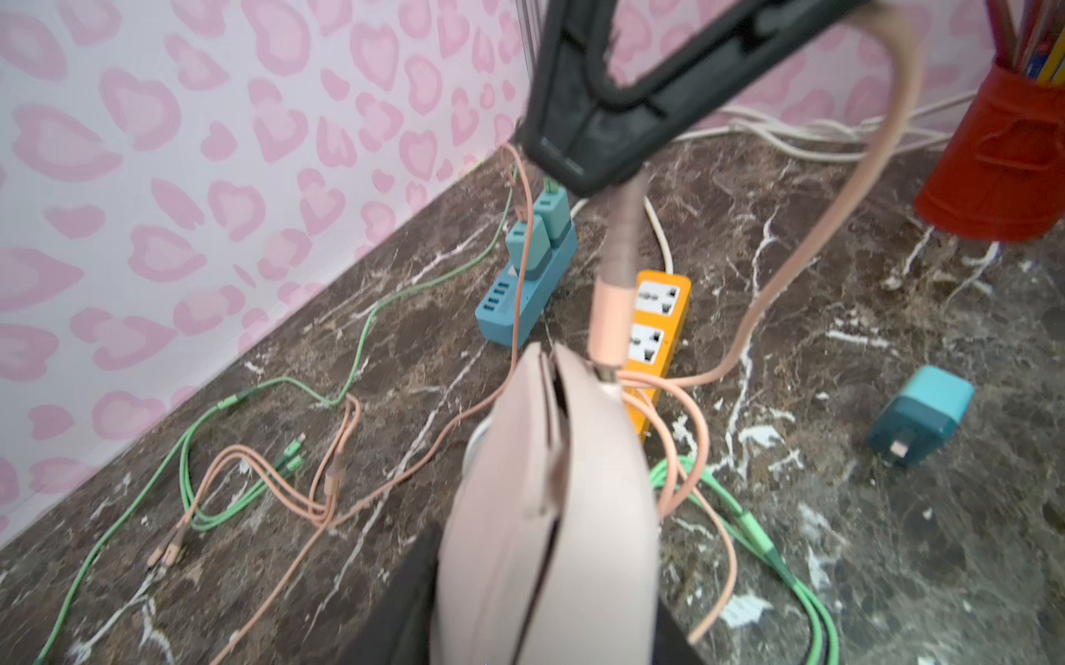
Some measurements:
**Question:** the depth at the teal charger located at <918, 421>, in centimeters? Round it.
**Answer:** 22 centimeters

